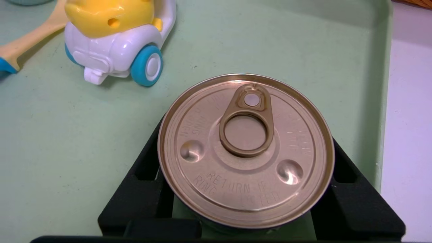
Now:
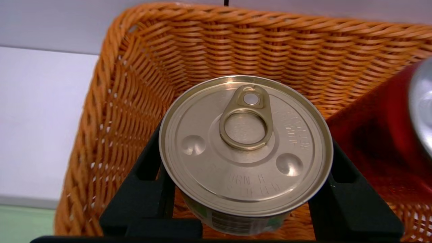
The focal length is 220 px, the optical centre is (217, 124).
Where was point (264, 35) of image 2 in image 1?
out of view
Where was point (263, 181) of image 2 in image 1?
moved
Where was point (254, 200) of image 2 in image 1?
moved
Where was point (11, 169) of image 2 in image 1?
out of view
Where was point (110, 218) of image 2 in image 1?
on the gripper
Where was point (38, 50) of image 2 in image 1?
out of view
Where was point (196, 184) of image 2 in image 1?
moved
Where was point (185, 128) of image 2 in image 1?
moved
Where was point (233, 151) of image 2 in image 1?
moved
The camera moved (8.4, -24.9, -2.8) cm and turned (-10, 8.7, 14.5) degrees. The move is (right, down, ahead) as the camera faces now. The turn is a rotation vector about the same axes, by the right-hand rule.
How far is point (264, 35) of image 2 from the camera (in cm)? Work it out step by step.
In image 1: out of view, so can't triangulate
Depth: about 17.4 cm
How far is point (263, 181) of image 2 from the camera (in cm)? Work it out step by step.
In image 1: it moved, so can't triangulate
Depth: about 8.1 cm
